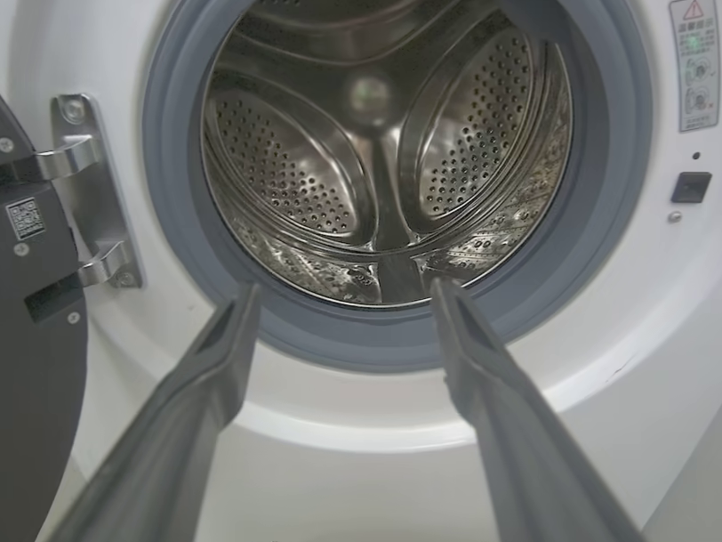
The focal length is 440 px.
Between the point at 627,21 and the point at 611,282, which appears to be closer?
the point at 627,21

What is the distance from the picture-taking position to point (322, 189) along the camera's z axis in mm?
708

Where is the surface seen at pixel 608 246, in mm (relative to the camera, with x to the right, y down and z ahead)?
(183, -18, 326)

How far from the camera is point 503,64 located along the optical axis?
619 millimetres

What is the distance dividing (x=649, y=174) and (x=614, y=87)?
0.236 feet

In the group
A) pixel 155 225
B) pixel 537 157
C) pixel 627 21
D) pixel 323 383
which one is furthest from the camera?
pixel 537 157

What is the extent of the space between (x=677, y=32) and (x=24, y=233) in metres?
0.397

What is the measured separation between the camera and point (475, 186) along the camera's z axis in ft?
2.335

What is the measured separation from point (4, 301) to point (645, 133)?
1.323ft

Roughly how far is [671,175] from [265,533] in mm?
523

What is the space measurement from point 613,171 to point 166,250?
1.060 ft

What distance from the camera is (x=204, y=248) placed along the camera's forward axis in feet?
1.074

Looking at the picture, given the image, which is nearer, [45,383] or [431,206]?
[45,383]

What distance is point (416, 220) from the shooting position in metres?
0.738

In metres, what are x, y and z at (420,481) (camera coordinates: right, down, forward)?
(0.059, 0.212, 0.441)

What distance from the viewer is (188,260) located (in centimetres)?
33.0

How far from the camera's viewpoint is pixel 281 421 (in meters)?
0.411

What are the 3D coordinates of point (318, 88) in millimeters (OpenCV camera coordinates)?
(-60, -256, 614)

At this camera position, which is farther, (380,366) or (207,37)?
(380,366)

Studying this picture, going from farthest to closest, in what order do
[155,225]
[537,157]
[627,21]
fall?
1. [537,157]
2. [155,225]
3. [627,21]

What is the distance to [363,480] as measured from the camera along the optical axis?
439 millimetres

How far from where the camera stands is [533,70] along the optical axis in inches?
24.67

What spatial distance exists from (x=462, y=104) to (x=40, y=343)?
589 mm
